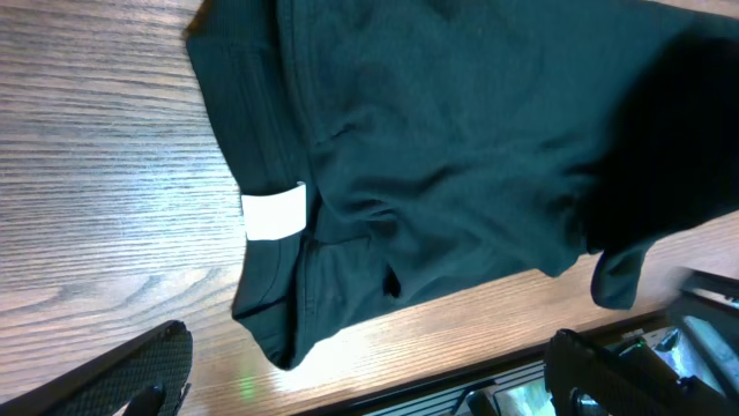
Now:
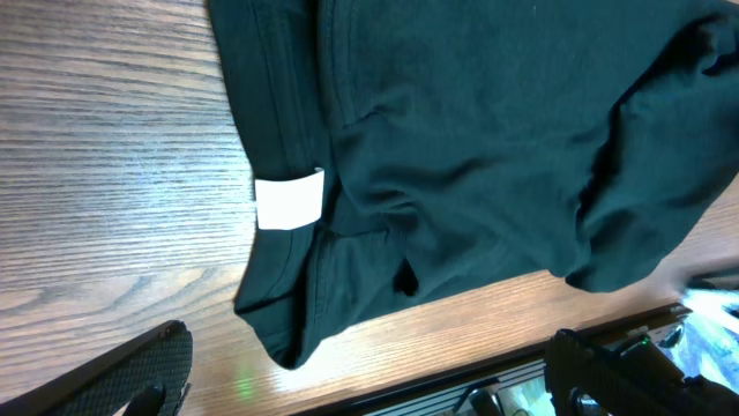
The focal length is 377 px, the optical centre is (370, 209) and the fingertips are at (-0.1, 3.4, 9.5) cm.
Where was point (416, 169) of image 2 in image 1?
[391, 179]
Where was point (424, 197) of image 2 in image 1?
[401, 204]
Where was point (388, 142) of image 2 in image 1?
[361, 156]
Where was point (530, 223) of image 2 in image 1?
[512, 225]
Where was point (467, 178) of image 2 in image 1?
[441, 185]
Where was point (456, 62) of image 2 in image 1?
[416, 82]
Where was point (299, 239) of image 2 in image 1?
[287, 248]
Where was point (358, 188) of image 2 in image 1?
[336, 199]
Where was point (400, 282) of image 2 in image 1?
[388, 285]
